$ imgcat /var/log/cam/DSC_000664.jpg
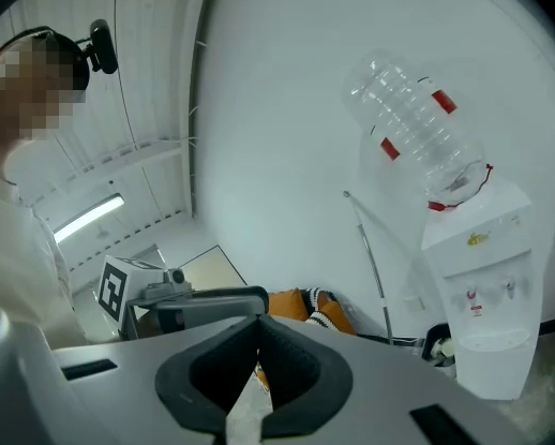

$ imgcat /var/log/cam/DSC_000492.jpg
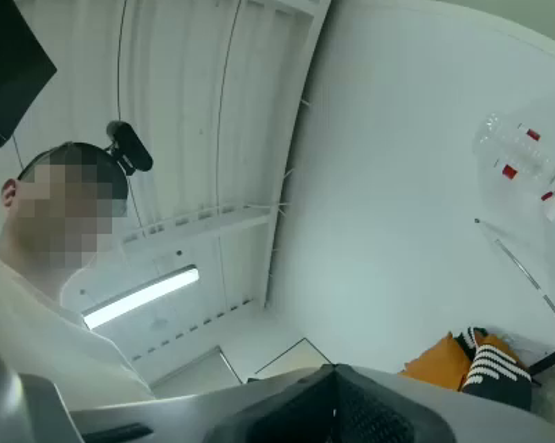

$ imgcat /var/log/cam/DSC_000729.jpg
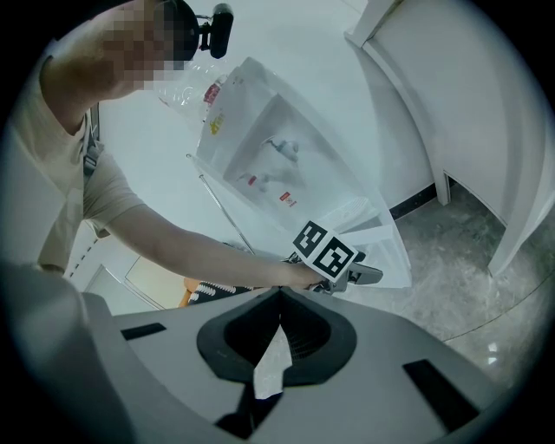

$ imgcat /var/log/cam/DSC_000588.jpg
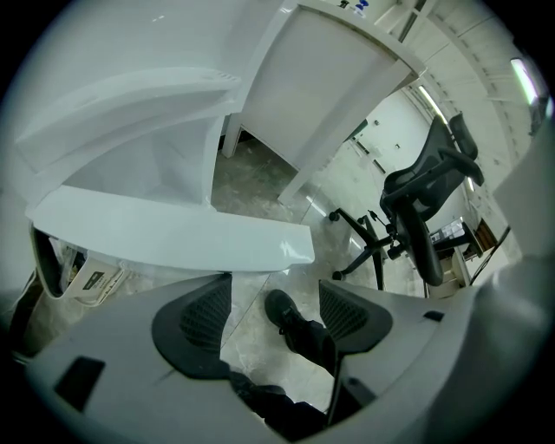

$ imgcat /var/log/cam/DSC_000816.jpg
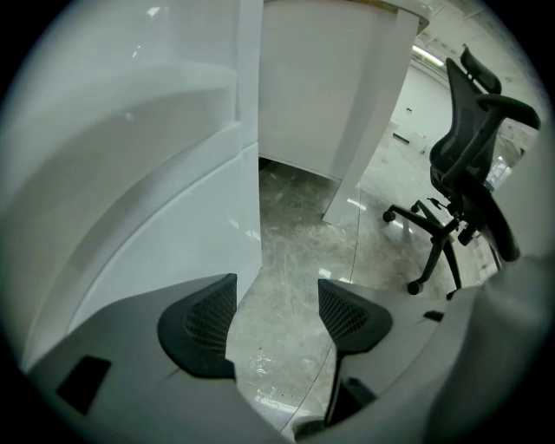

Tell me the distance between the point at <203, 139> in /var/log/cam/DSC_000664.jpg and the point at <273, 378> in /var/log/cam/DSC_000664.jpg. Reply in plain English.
Straight-line distance, the point at <203, 139> in /var/log/cam/DSC_000664.jpg to the point at <273, 378> in /var/log/cam/DSC_000664.jpg: 201.1 cm.
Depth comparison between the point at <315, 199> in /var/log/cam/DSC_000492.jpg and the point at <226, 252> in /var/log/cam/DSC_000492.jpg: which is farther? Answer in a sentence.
As for the point at <315, 199> in /var/log/cam/DSC_000492.jpg and the point at <226, 252> in /var/log/cam/DSC_000492.jpg, the farther away is the point at <226, 252> in /var/log/cam/DSC_000492.jpg.
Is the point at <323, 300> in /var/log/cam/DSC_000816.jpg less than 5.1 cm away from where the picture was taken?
No.
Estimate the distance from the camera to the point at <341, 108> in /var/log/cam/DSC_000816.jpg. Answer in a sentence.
The camera sees the point at <341, 108> in /var/log/cam/DSC_000816.jpg at a depth of 28.2 cm.
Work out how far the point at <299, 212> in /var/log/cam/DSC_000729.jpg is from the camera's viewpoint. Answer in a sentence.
The point at <299, 212> in /var/log/cam/DSC_000729.jpg has a depth from the camera of 38.5 cm.
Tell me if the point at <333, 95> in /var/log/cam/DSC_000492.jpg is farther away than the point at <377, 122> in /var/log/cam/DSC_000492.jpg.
Yes.
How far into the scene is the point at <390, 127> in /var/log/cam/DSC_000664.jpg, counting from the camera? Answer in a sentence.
Along the camera's viewing axis, the point at <390, 127> in /var/log/cam/DSC_000664.jpg is 35.0 cm out.
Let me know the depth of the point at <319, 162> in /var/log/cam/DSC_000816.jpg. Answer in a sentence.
Measured from the camera, the point at <319, 162> in /var/log/cam/DSC_000816.jpg is 43.0 cm away.
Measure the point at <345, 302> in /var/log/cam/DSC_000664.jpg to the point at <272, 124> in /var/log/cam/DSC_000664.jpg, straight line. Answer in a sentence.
The direct distance between the point at <345, 302> in /var/log/cam/DSC_000664.jpg and the point at <272, 124> in /var/log/cam/DSC_000664.jpg works out to 129.1 cm.
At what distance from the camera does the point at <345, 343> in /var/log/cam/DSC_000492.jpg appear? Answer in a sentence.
The point at <345, 343> in /var/log/cam/DSC_000492.jpg appears at a camera distance of 205.0 cm.
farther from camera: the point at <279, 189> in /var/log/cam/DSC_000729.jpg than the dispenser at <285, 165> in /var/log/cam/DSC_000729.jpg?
Yes.
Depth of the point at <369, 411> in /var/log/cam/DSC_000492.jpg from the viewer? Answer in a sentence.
Relative to the camera, the point at <369, 411> in /var/log/cam/DSC_000492.jpg sits at a depth of 5.8 cm.
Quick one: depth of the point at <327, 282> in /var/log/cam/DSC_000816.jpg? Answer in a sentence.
From the lens, the point at <327, 282> in /var/log/cam/DSC_000816.jpg is about 8.2 cm away.
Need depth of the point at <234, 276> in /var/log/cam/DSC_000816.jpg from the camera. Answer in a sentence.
The distance between the camera and the point at <234, 276> in /var/log/cam/DSC_000816.jpg comes out to 8.7 cm.
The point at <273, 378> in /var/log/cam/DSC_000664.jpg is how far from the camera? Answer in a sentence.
Looking through the camera, the point at <273, 378> in /var/log/cam/DSC_000664.jpg is about 7.7 cm away.
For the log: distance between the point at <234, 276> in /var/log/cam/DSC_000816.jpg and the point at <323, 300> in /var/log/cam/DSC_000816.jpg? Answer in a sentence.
In the real scene, the point at <234, 276> in /var/log/cam/DSC_000816.jpg and the point at <323, 300> in /var/log/cam/DSC_000816.jpg are separated by 6.6 cm, point to point.
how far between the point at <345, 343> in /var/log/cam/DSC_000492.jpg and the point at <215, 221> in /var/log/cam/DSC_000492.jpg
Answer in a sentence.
The distance from the point at <345, 343> in /var/log/cam/DSC_000492.jpg to the point at <215, 221> in /var/log/cam/DSC_000492.jpg is 198.1 cm.
